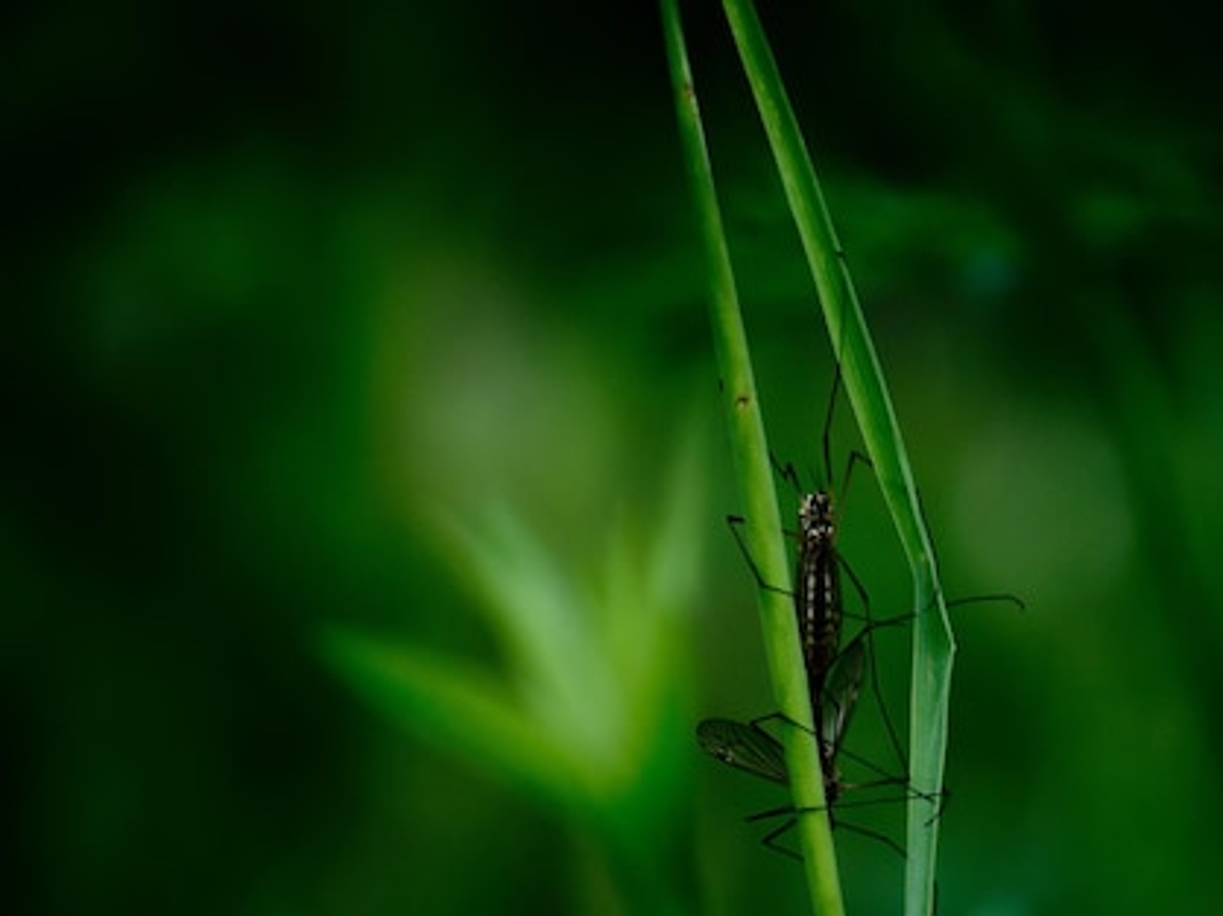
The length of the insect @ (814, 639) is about 3.3 centimeters.
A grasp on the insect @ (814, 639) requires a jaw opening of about 1.8 centimeters.
